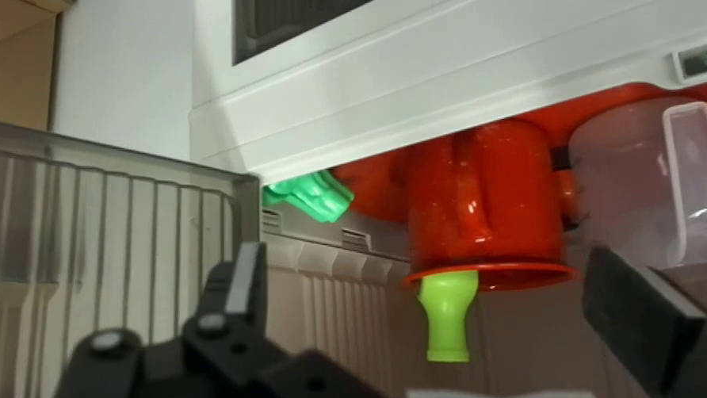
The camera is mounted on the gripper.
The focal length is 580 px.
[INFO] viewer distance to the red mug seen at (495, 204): 29.3 cm
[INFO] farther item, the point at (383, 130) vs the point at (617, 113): The point at (617, 113)
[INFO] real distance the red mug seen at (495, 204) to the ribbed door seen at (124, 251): 17.6 cm
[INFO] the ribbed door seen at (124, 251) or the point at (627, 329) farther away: The ribbed door seen at (124, 251)
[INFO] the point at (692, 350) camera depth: 10.7 cm
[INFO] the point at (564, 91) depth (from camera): 20.7 cm
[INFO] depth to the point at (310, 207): 31.5 cm
